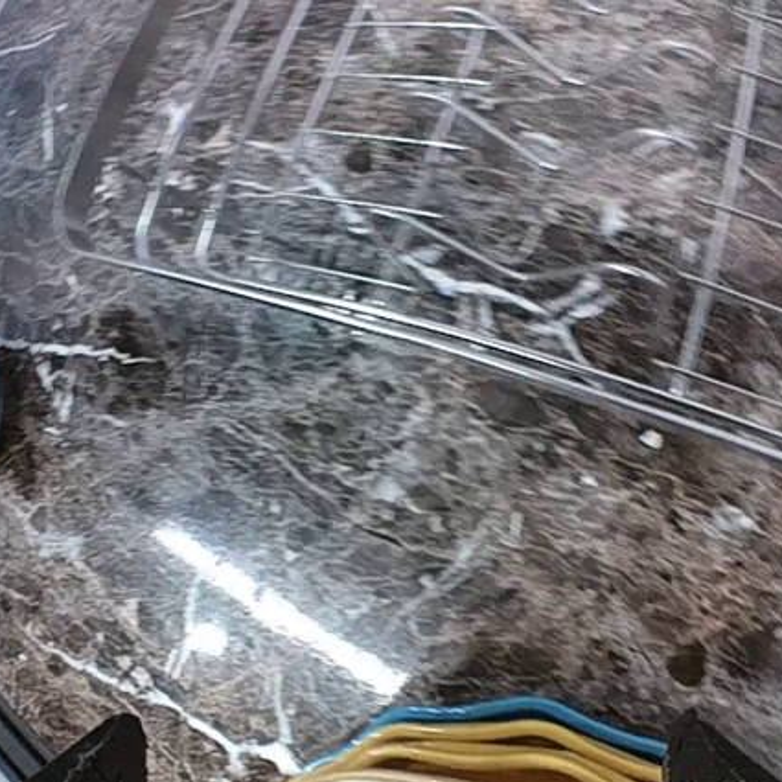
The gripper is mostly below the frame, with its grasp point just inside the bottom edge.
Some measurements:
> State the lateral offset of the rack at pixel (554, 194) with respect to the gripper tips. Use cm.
It's 5.8 cm right.
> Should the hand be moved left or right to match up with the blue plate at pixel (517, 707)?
Right, judging by the image.
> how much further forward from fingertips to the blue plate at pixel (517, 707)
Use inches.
About 3.2 in, forward only.
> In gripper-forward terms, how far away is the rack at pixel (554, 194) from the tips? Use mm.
Around 190 mm to go.
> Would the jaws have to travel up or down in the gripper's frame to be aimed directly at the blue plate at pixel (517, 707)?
The gripper should go down.
